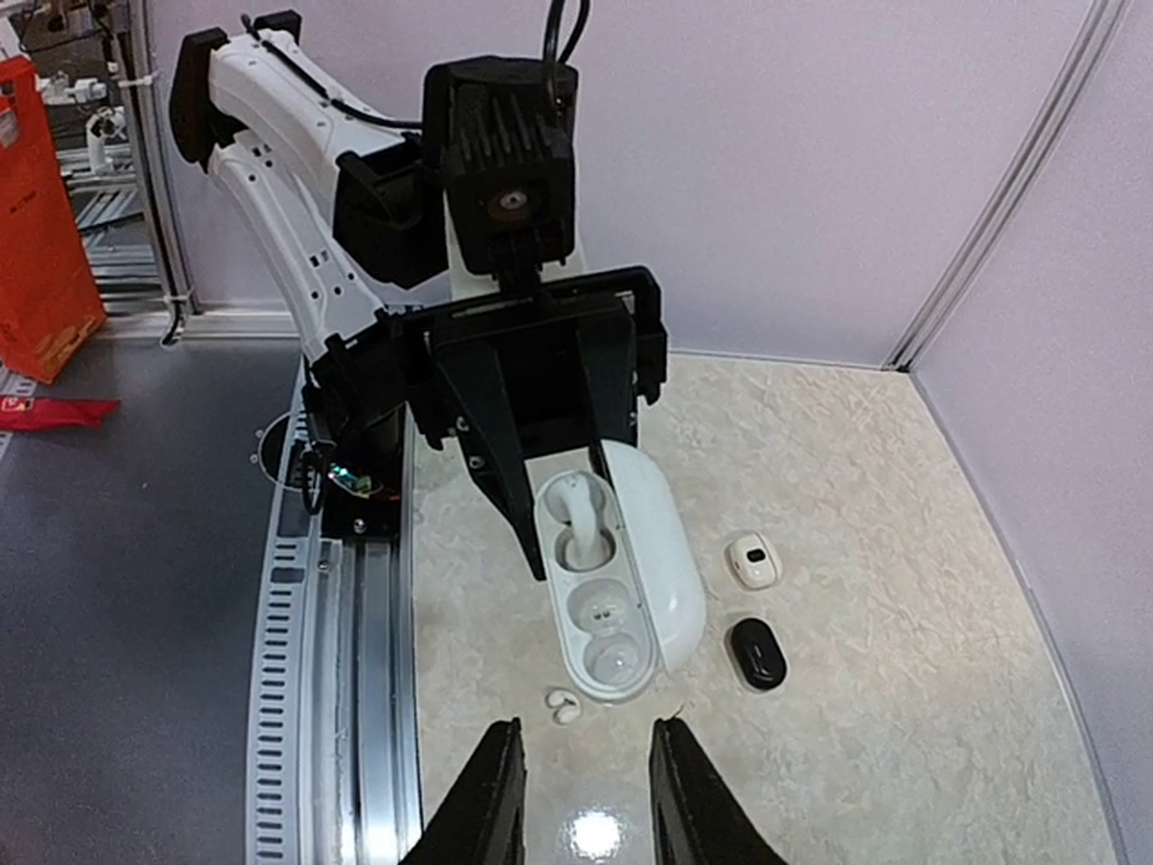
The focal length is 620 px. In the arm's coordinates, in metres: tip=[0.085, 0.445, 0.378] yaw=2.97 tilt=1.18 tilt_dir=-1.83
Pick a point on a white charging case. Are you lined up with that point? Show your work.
White charging case: pixel (631, 613)
Spot straight below the gripper: (481, 852)
Offset right in the picture ≈ 0.018 m
Offset up in the picture ≈ 0.041 m
Picture right, in the arm's axes = (cos(yaw), sin(yaw)) = (cos(2.97), sin(2.97)) = (-0.985, 0.171)
Picture up, in the arm's axes = (-sin(yaw), cos(yaw)) = (-0.171, -0.985)
Move = offset right × picture right + offset up × picture up = 0.018 × (-0.985, 0.171) + 0.041 × (-0.171, -0.985) = (-0.025, -0.037) m
New position = tip + move = (0.085, 0.445) + (-0.025, -0.037) = (0.060, 0.408) m
Distance to move = √((-0.025)² + (-0.037)²) = 0.045 m
Lined up (within 0.02 m)? 0.045 ≥ 0.02, so no
